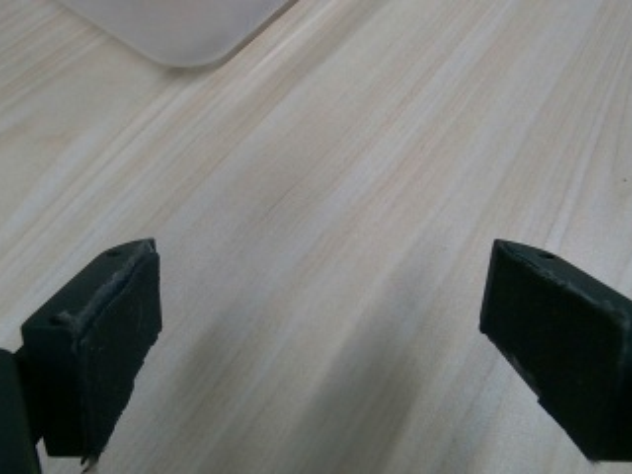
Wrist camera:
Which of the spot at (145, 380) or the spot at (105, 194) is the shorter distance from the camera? spot at (145, 380)
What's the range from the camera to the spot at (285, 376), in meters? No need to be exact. 0.12
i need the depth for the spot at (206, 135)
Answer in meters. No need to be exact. 0.15
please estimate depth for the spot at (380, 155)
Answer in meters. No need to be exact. 0.16
